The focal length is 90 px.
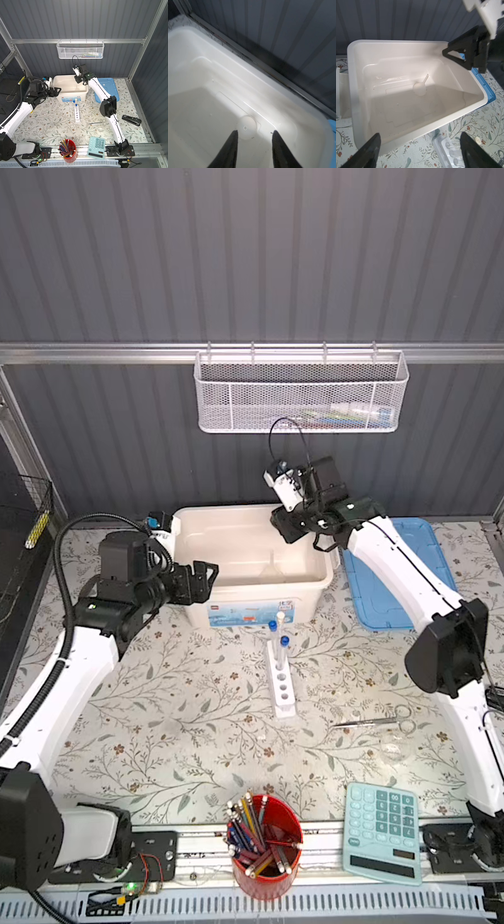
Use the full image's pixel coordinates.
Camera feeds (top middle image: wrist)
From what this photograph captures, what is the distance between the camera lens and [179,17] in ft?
1.45

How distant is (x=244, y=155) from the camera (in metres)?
0.26

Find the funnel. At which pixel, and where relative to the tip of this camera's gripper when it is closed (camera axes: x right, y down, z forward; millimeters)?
[246,127], offset (-18, 72, 185)

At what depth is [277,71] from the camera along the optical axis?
14.62 inches

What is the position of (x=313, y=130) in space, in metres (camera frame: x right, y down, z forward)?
(0.096, 0.067, 0.144)

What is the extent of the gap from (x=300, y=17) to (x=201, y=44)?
0.715ft

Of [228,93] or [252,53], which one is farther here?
[252,53]

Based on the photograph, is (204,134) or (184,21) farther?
(184,21)

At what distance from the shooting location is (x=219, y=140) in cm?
26.8

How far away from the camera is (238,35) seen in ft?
1.27

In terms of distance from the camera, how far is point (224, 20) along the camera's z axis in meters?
0.38

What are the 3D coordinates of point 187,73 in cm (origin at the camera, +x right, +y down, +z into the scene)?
(-16.5, -2.7, 24.8)

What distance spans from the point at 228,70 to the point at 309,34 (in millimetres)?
200

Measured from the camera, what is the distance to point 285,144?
0.07m

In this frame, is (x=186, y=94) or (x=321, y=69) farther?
(x=186, y=94)

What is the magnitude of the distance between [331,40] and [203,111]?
1.212ft

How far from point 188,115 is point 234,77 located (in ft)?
0.62

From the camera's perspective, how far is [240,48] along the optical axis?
1.328ft
